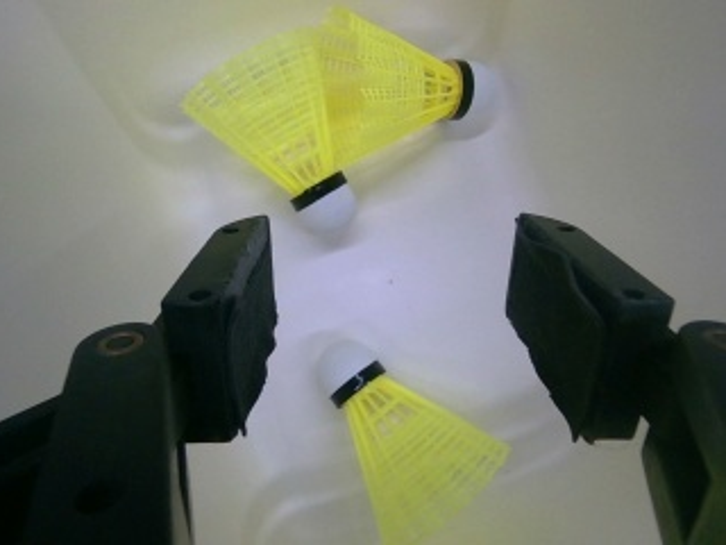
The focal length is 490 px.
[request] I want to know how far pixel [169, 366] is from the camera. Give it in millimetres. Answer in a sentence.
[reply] From where the picture was taken, pixel [169, 366] is about 71 mm away.
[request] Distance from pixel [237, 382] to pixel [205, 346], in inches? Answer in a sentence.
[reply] The 3D distance between pixel [205, 346] and pixel [237, 382] comes to 0.4 in.
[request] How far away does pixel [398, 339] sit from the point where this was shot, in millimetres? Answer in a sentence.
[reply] Looking through the camera, pixel [398, 339] is about 233 mm away.
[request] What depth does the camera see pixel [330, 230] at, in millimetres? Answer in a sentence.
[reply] Along the camera's viewing axis, pixel [330, 230] is 217 mm out.
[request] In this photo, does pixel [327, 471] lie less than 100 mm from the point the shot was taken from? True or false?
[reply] False.
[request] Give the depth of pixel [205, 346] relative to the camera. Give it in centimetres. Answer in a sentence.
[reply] Along the camera's viewing axis, pixel [205, 346] is 7.7 cm out.
